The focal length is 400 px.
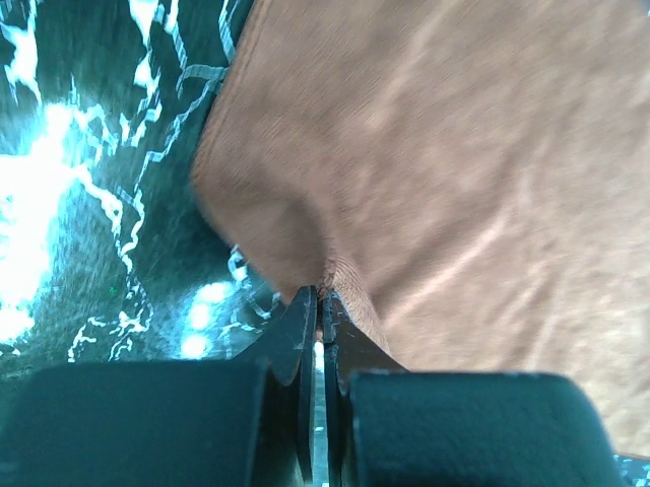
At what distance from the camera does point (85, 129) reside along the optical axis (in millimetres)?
144

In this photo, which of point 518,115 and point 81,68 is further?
point 518,115

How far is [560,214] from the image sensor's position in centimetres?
25.1

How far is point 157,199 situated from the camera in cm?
16.1

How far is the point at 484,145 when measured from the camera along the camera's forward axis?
8.43 inches

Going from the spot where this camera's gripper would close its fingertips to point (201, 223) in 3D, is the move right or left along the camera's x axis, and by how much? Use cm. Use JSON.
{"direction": "left", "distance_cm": 5.2}

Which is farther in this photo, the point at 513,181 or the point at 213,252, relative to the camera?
the point at 513,181

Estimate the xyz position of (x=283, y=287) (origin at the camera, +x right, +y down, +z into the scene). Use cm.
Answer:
(-2.0, 1.9, 18.6)

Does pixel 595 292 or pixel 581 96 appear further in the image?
pixel 595 292

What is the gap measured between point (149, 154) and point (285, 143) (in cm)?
5.6

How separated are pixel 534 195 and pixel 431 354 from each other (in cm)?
11.5

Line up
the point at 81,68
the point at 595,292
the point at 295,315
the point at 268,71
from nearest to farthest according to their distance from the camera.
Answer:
1. the point at 295,315
2. the point at 81,68
3. the point at 268,71
4. the point at 595,292

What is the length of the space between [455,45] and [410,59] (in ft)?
0.09

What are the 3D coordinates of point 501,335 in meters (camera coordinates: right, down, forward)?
(0.116, 0.059, 0.262)

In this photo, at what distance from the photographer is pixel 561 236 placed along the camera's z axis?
0.26 meters

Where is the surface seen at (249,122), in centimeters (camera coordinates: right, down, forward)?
(-3.2, -5.2, 16.5)

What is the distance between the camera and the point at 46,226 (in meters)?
0.15

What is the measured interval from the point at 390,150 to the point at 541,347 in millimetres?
194

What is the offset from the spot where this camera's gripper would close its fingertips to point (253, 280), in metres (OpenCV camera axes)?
(-0.032, -0.004, 0.037)

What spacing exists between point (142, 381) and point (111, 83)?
146 millimetres

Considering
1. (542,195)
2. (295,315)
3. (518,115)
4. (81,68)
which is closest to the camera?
(295,315)

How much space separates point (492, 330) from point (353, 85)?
0.18 m

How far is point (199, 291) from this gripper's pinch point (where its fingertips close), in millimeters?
62

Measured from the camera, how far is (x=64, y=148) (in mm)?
143

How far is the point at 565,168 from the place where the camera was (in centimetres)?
24.2

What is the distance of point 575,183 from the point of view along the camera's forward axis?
249 millimetres

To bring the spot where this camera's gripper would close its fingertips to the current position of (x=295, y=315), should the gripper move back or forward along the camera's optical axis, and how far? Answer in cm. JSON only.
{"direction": "back", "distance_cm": 3.7}
